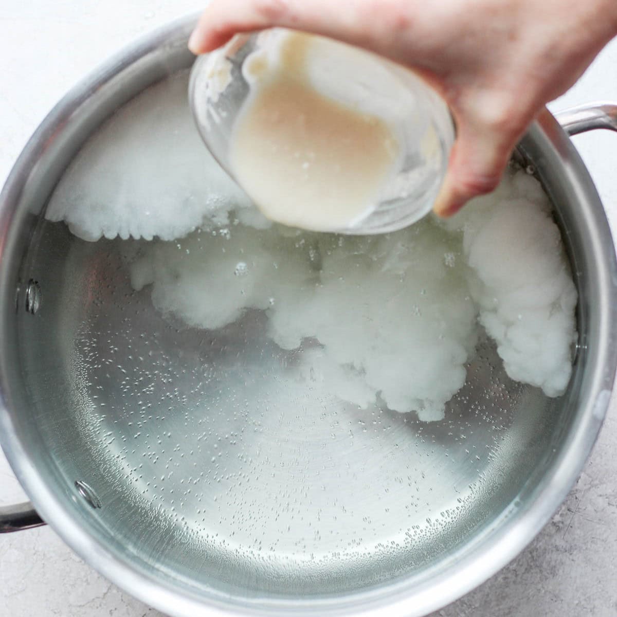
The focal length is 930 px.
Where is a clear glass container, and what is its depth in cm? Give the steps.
Pixel: (349, 91)
Opposite edges: (196, 59), (446, 160)
Size in pixels = √((446 − 196)² + (160 − 59)²) = 270 px
Physical size ≈ 9.3 cm
Depth = focal length × physical size ÷ size in pixels = 930 × 9.3 ÷ 270 = 32.0 cm
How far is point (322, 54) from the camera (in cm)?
31.9
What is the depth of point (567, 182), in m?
0.338
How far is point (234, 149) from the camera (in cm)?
33.2
